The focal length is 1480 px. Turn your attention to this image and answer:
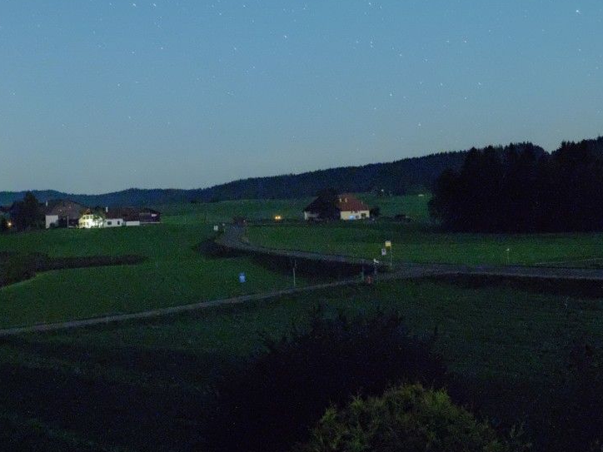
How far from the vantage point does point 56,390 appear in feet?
66.2

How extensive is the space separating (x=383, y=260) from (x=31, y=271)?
1067 cm

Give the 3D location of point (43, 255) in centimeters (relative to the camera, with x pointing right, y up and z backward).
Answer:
(-676, -86, -4828)

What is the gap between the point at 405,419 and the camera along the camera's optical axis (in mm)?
8771

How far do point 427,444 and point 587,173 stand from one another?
4062 centimetres

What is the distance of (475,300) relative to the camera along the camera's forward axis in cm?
2541

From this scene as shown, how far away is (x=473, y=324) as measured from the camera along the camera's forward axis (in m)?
21.7

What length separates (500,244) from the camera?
134 feet

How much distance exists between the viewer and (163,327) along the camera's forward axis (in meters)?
25.5

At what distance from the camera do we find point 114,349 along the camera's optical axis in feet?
76.6

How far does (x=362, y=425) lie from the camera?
29.4 ft

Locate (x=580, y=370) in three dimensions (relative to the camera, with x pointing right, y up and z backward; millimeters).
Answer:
(2075, -1042, -10487)

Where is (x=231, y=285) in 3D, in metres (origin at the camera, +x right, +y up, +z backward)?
(-0.94, -1.21, -32.03)

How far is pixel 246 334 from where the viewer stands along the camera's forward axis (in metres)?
22.7
